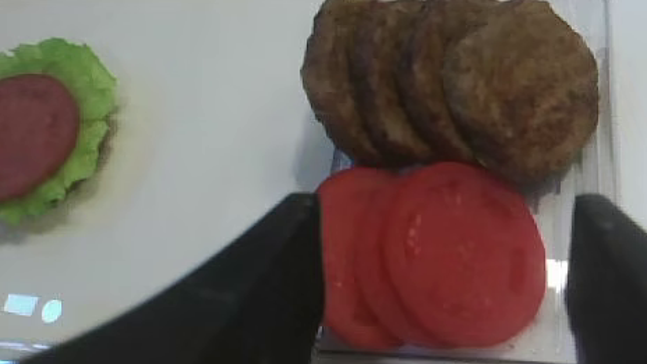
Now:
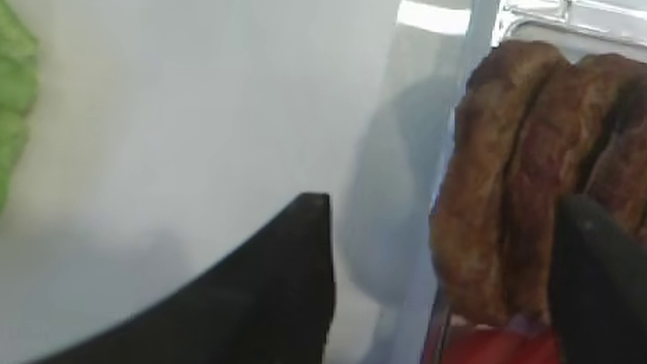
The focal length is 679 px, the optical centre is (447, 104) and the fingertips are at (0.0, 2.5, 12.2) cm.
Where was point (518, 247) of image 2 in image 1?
[358, 87]
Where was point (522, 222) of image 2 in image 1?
[361, 74]
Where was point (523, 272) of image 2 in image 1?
[364, 101]
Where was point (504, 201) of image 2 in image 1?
[349, 65]
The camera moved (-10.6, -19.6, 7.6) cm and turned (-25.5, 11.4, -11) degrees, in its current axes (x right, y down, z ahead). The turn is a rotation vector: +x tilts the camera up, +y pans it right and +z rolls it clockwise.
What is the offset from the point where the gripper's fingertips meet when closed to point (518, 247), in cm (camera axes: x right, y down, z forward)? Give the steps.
In image 1: (358, 87)
Lens distortion: small
Corrected for the turn = (358, 87) rotated by (25.5, -11.4, 11) degrees = (231, -286)
Parallax in y = -286 − 247 = -533 px
Pixels from centre = -286 − 104 = -390 px
Depth = (focal length × move down − pixels from centre × move ahead) / parallax = (679 × (-19.6) − (-390) × 7.6) / (-533) = (-13308.4 − (-2964)) / (-533) = -10344.4 / (-533) = 19.4 cm
Right of the camera = (x − centre x) × depth / focal length = (518 − 447) × 19.4 / 679 = 2.0 cm
Down from the camera = (y − centre y) × depth / focal length = (247 − 104) × 19.4 / 679 = 4.1 cm
From the fingertips = (right, down, depth) − fingertips = (2.0, 4.1, 19.4) − (0.0, 2.5, 12.2) = (2.0, 1.6, 7.2) cm
Between the fingers? no
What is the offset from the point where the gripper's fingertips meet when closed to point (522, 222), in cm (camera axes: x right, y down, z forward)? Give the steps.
In image 1: (361, 74)
Lens distortion: small
Corrected for the turn = (361, 74) rotated by (25.5, -11.4, 11) degrees = (236, -302)
Parallax in y = -302 − 222 = -524 px
Pixels from centre = -302 − 104 = -406 px
Depth = (focal length × move down − pixels from centre × move ahead) / parallax = (679 × (-19.6) − (-406) × 7.6) / (-524) = (-13308.4 − (-3085.6)) / (-524) = -10222.8 / (-524) = 19.5 cm
Right of the camera = (x − centre x) × depth / focal length = (522 − 447) × 19.5 / 679 = 2.2 cm
Down from the camera = (y − centre y) × depth / focal length = (222 − 104) × 19.5 / 679 = 3.4 cm
From the fingertips = (right, down, depth) − fingertips = (2.2, 3.4, 19.5) − (0.0, 2.5, 12.2) = (2.2, 0.9, 7.3) cm
Between the fingers? no
